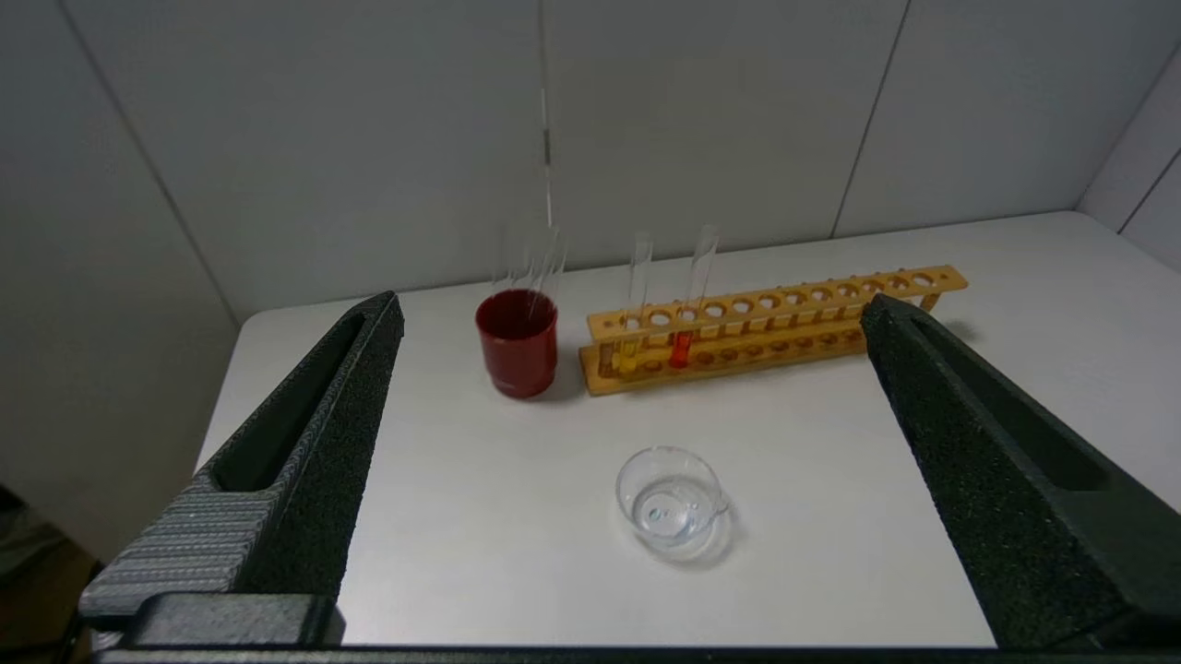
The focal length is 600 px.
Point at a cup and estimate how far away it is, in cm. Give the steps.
Position in the image: (518, 312)
Edges: (516, 289), (516, 397)
Apparent size = 397 - 289 = 108 px
True size: about 11.2 cm
Distance = focal length * true size / apparent size = 600 * 11.2 / 108 = 62.2 cm
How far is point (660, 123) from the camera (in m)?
0.674
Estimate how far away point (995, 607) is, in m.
0.081
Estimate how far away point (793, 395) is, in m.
0.613
